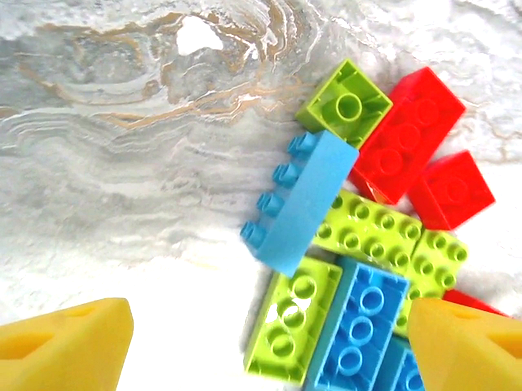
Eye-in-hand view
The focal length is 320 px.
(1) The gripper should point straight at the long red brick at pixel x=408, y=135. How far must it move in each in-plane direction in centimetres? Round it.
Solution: Right 7 cm and up 3 cm
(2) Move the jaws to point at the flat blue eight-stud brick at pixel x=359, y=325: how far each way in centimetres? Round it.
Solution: Right 5 cm and down 6 cm
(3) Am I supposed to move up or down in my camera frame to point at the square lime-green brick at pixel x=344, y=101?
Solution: Up
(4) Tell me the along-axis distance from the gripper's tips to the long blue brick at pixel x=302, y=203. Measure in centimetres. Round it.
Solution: 5 cm
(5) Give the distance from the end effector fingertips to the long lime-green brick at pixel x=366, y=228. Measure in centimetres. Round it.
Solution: 9 cm
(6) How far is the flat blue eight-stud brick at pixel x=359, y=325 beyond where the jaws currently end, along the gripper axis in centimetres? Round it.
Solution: 5 cm
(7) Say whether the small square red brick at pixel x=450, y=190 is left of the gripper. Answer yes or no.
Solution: No
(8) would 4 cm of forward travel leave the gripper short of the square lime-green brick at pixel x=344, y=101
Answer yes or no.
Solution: Yes
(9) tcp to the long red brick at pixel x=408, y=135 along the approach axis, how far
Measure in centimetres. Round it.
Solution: 9 cm
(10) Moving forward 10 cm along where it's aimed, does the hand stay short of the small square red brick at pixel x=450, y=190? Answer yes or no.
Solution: No
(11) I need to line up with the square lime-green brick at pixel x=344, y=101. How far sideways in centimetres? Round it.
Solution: Right 4 cm
